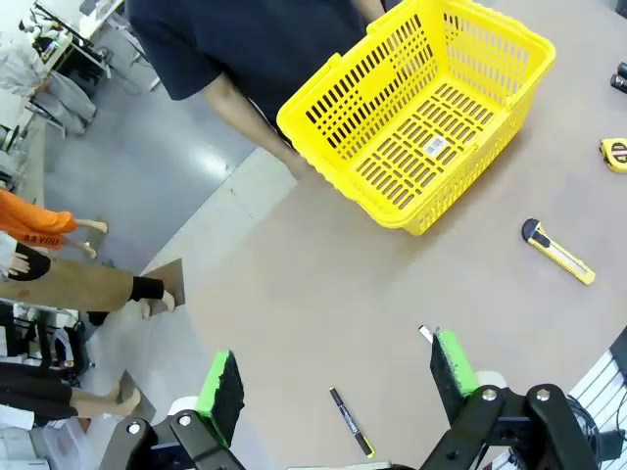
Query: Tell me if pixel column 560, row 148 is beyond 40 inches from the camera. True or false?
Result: false
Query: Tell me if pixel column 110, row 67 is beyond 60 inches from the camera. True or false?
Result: true
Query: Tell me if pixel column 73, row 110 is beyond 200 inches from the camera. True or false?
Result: false
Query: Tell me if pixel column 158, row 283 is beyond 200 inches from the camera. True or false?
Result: false
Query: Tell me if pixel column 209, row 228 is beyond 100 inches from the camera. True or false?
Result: false
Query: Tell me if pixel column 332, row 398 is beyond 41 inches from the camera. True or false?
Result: false
